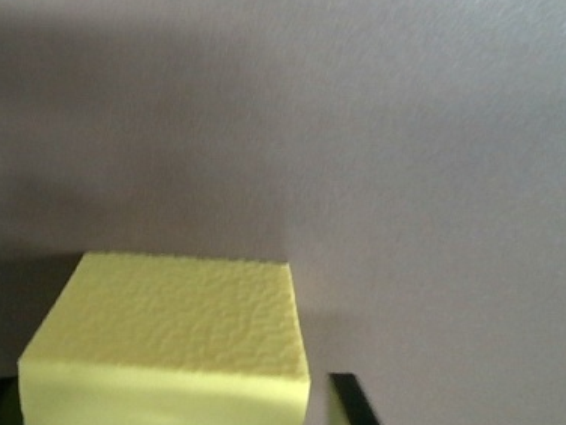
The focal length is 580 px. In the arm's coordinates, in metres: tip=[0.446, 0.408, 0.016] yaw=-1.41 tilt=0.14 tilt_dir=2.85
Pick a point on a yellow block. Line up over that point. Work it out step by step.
Yellow block: at (164, 376)
Where the gripper would land: (174, 391)
Error right in the image: about 0.004 m
Error up in the image: about 0.030 m
Image right, in the arm's axes = (cos(yaw), sin(yaw)) = (cos(-1.41), sin(-1.41)) = (0.160, -0.987)
Image up, in the arm's axes = (-sin(yaw), cos(yaw)) = (0.987, 0.160)
Move = error right * image right + error up * image up = 0.004 * (0.160, -0.987) + 0.030 * (0.987, 0.160) = (0.030, 0.001) m
New position = tip + move = (0.446, 0.408) + (0.030, 0.001) = (0.476, 0.409) m
Length of the move = sqrt(0.030^2 + 0.001^2) = 0.030 m
Lined up to begin with (within 0.02 m)? 0.030 >= 0.02, so no
